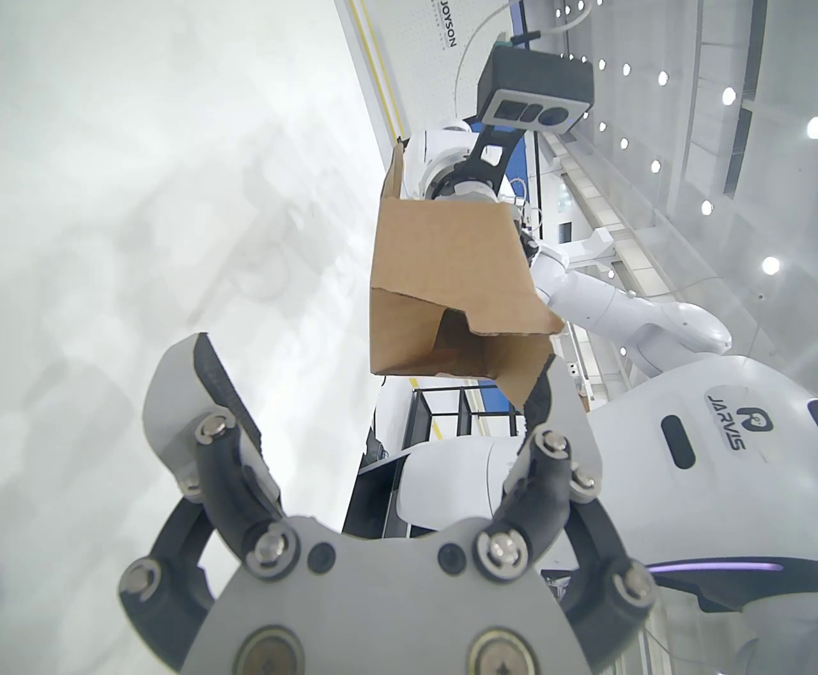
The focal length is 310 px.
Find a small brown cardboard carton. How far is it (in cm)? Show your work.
Position in the image: (432, 245)
Endpoints: (373, 254), (536, 295)
Span in the image = √((536 − 373)² + (295 − 254)²) = 168 px
True span ≈ 7.9 cm
Distance = focal length × true span / span in the image = 310 × 7.9 / 168 = 14.6 cm
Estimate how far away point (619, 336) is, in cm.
55.4
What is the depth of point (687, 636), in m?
2.901
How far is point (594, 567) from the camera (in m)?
0.065
